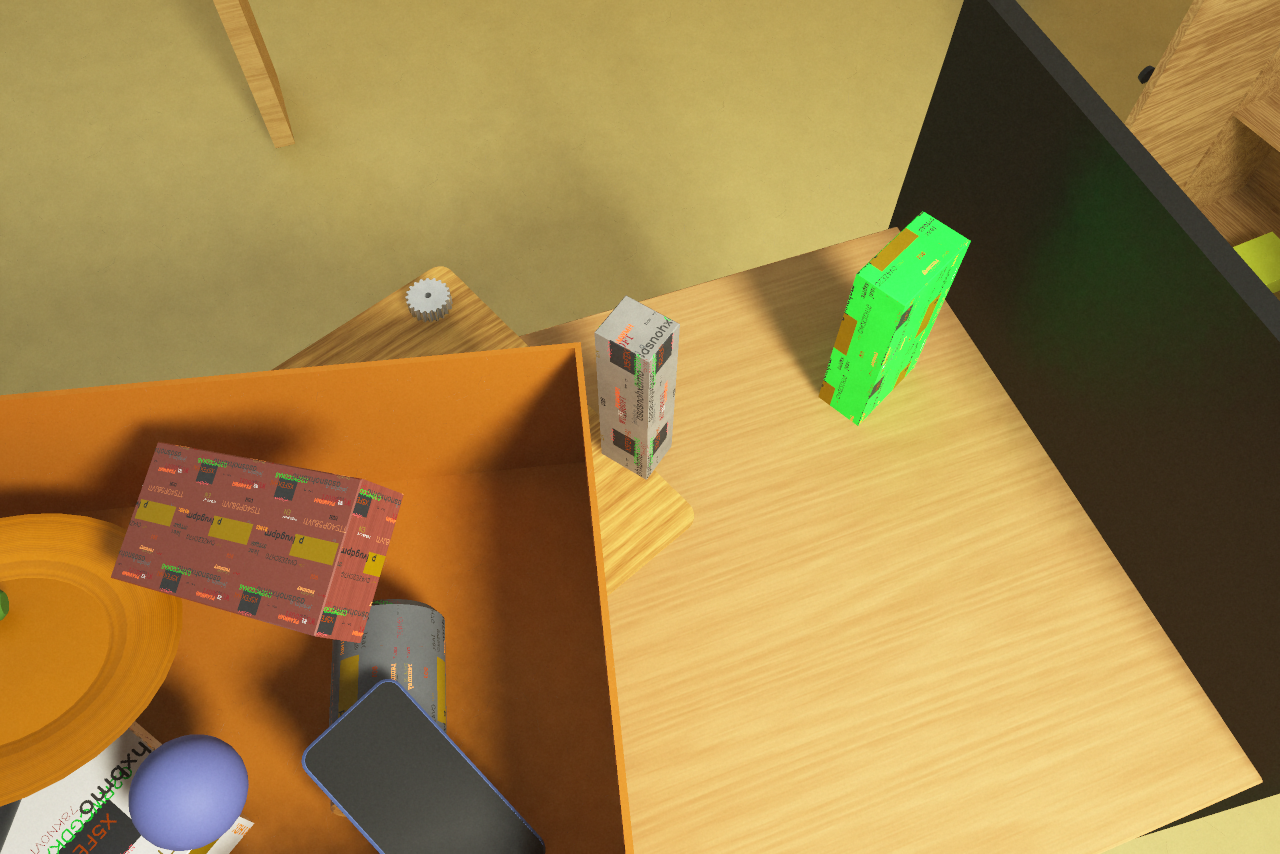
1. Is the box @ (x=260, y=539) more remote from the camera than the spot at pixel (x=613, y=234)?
No
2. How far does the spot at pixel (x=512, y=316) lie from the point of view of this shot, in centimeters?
182.3 centimetres
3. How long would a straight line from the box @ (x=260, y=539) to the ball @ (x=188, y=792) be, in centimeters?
15.3 centimetres
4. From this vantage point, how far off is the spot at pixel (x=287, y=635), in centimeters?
74.0 centimetres
